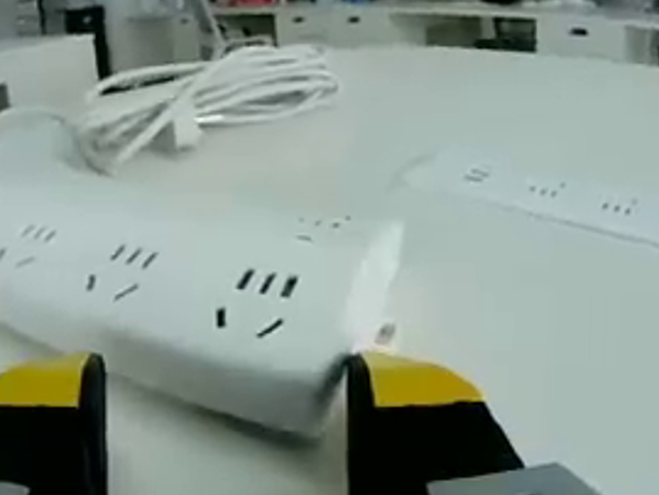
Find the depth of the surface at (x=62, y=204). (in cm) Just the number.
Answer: 17.4
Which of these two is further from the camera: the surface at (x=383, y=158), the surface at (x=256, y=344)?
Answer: surface at (x=383, y=158)
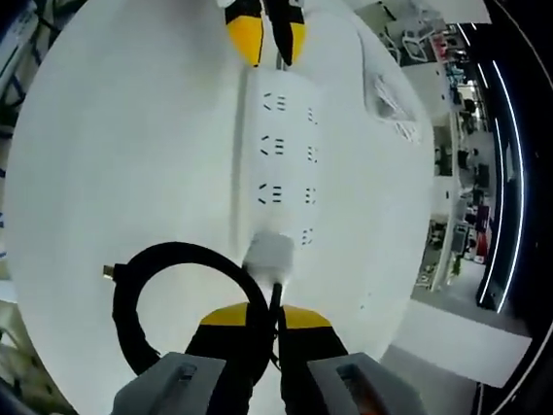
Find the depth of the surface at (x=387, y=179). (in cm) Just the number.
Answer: 39.8
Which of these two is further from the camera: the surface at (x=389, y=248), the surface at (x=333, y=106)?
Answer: surface at (x=389, y=248)
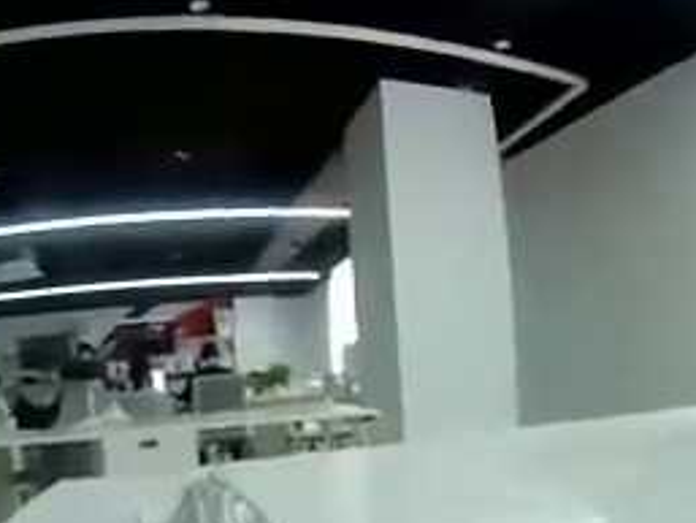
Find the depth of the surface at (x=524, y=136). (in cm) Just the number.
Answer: 364.5
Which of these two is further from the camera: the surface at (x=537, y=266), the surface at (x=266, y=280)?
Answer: surface at (x=266, y=280)
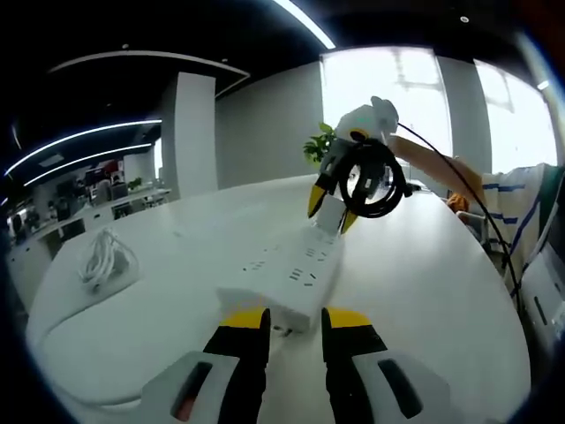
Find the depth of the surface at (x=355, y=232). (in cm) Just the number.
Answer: 32.2
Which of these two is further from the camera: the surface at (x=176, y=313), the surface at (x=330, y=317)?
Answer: surface at (x=176, y=313)
